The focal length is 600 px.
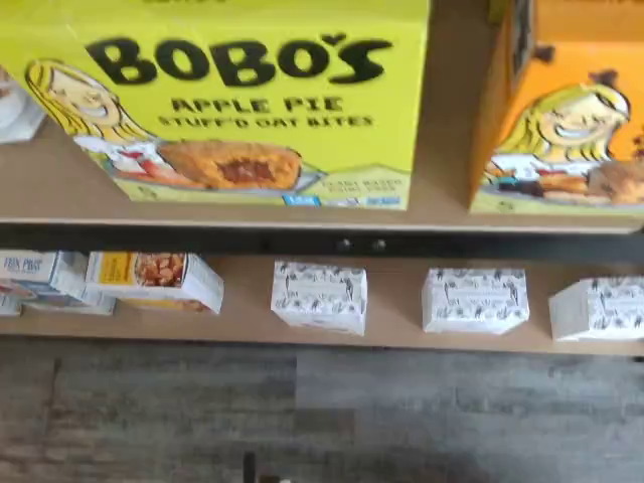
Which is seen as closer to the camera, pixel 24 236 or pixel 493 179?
pixel 493 179

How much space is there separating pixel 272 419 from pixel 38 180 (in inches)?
28.82

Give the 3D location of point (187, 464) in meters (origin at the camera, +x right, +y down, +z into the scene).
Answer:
(-0.234, 0.347, 1.001)

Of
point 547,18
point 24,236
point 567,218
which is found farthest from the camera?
point 24,236

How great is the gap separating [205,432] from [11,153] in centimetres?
74.5

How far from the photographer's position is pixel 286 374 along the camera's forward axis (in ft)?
3.357

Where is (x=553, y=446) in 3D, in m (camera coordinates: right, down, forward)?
(0.350, 0.303, 0.958)

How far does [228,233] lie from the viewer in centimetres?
35.4

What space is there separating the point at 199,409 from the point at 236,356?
104 mm

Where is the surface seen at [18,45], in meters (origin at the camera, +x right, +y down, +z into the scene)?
(-0.107, -0.071, 0.210)

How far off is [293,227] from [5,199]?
0.548 ft

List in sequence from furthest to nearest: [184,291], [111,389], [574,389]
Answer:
[111,389]
[574,389]
[184,291]

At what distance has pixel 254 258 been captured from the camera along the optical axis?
1005mm

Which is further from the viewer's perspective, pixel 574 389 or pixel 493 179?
pixel 574 389

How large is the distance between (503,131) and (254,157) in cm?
10.8

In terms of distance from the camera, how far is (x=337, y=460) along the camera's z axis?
3.222 ft

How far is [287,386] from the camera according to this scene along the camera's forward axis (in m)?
1.018

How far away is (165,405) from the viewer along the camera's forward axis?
1.028 m

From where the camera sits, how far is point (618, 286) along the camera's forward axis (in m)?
0.761

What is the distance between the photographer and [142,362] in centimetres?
105.0

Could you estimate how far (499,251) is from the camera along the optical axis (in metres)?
0.361

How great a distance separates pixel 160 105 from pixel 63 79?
3.5 cm

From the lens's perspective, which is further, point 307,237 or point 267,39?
point 307,237
